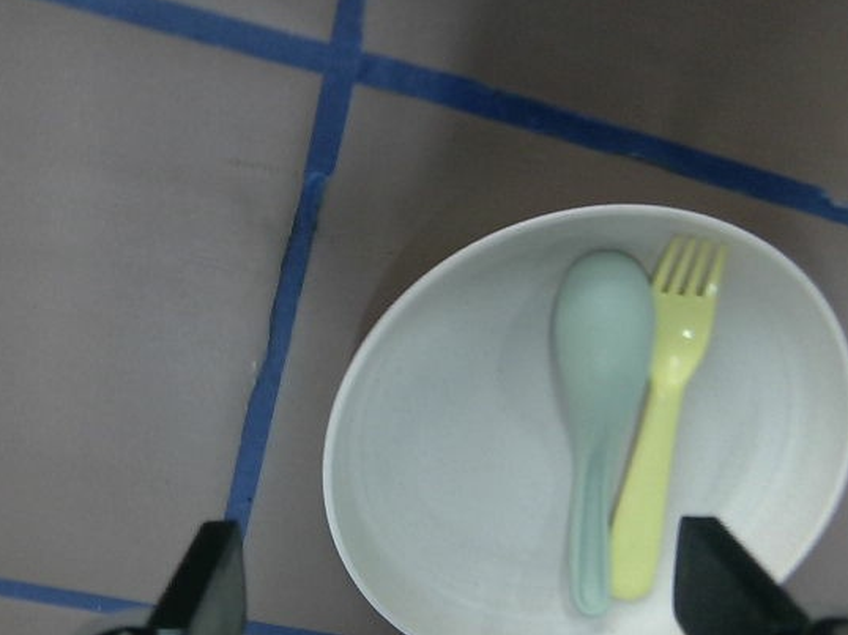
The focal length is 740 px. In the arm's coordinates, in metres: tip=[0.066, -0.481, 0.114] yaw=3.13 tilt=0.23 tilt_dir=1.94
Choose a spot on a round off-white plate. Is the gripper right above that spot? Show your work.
Round off-white plate: pixel (446, 462)
Where the gripper would land: (414, 332)
Gap right in the picture ≈ 0.012 m
Gap up in the picture ≈ -0.056 m
Picture right, in the arm's axes = (cos(yaw), sin(yaw)) = (cos(3.13), sin(3.13)) = (-1.000, 0.012)
Picture up, in the arm's axes = (-sin(yaw), cos(yaw)) = (-0.012, -1.000)
Move = gap right · picture right + gap up · picture up = 0.012 · (-1.000, 0.012) + (-0.056) · (-0.012, -1.000) = (-0.011, 0.056) m
Target = tip + move = (0.066, -0.481) + (-0.011, 0.056) = (0.055, -0.425) m
Length of the move = √((-0.011)² + 0.056²) = 0.057 m
Lined up (within 0.02 m)? 0.057 ≥ 0.02, so no
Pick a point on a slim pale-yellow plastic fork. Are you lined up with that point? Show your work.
Slim pale-yellow plastic fork: pixel (688, 273)
Where the gripper would land: (414, 332)
Gap right in the picture ≈ 0.095 m
Gap up in the picture ≈ 0.021 m
Picture right, in the arm's axes = (cos(yaw), sin(yaw)) = (cos(3.13), sin(3.13)) = (-1.000, 0.012)
Picture up, in the arm's axes = (-sin(yaw), cos(yaw)) = (-0.012, -1.000)
Move = gap right · picture right + gap up · picture up = 0.095 · (-1.000, 0.012) + 0.021 · (-0.012, -1.000) = (-0.095, -0.020) m
Target = tip + move = (0.066, -0.481) + (-0.095, -0.020) = (-0.029, -0.501) m
Length of the move = √((-0.095)² + (-0.020)²) = 0.097 m
Lined up (within 0.02 m)? 0.097 ≥ 0.02, so no
